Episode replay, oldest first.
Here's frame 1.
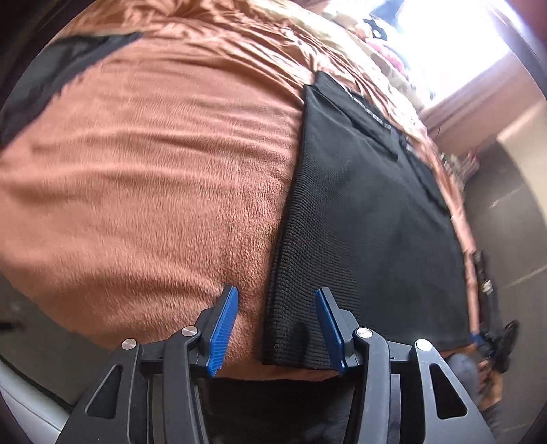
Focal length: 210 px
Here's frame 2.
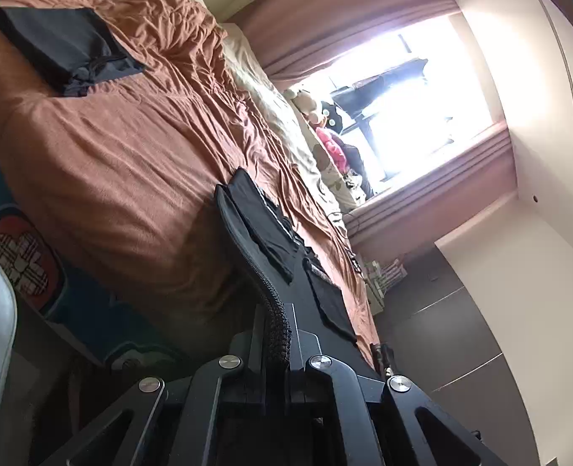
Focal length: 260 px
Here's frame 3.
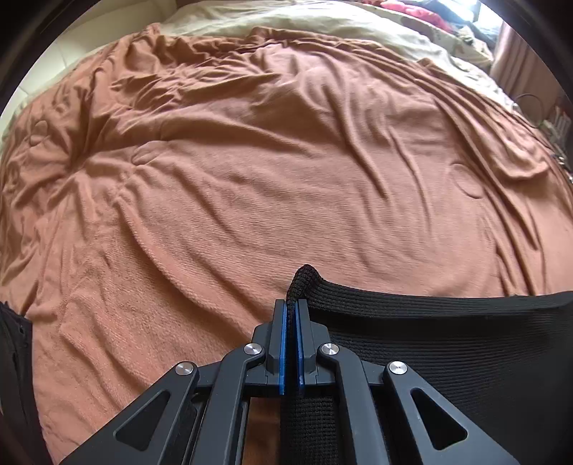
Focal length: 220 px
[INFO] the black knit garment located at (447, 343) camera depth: 0.100 meters
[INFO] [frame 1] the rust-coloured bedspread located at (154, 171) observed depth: 0.111 meters
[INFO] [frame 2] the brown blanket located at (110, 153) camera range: 0.234 meters
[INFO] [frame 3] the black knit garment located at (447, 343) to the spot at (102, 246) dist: 0.280 meters
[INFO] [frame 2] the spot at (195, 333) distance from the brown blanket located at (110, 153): 0.238 meters
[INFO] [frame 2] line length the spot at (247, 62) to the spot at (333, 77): 0.942 meters
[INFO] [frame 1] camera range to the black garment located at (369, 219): 0.200 meters
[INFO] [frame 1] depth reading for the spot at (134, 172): 0.103 meters
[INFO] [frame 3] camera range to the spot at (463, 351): 0.094 meters
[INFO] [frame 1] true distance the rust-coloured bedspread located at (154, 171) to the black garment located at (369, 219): 0.196 meters
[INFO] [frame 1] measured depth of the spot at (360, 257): 0.169 meters
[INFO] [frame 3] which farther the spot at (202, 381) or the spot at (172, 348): the spot at (172, 348)
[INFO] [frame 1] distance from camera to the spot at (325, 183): 0.181 meters
